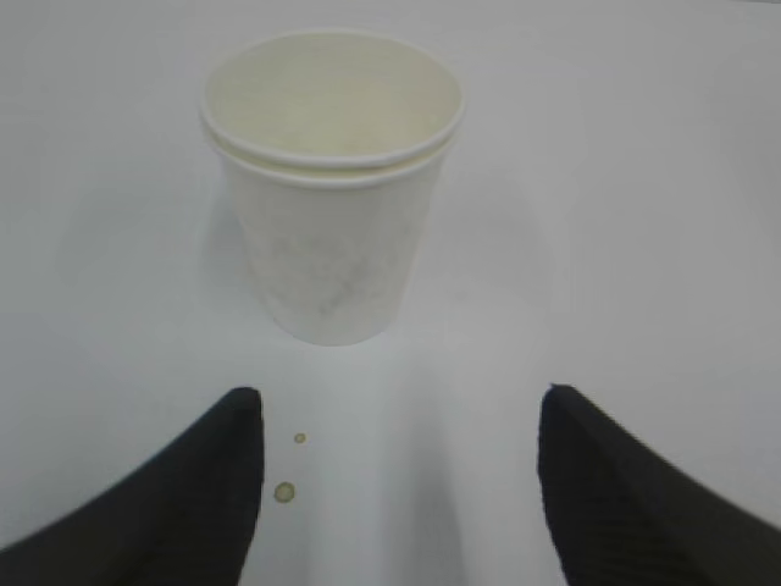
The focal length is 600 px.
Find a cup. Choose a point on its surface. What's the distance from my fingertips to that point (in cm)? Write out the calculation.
Where the fingertips would meet: pixel (401, 431), depth ≈ 12.0 cm
Cup: pixel (330, 125), depth ≈ 21.6 cm
Forward = object depth - fingertip depth = 21.6 - 12.0 = 9.6 cm
Right of the fingertips ≈ -2.4 cm
Down from the fingertips ≈ -8.5 cm
Distance = sqrt(forward^2 + right^2 + down^2) = sqrt(9.6^2 + (-2.4)^2 + (-8.5)^2) = 13.0 cm
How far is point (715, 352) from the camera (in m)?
0.227
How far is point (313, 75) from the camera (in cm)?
20.2
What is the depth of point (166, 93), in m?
0.321
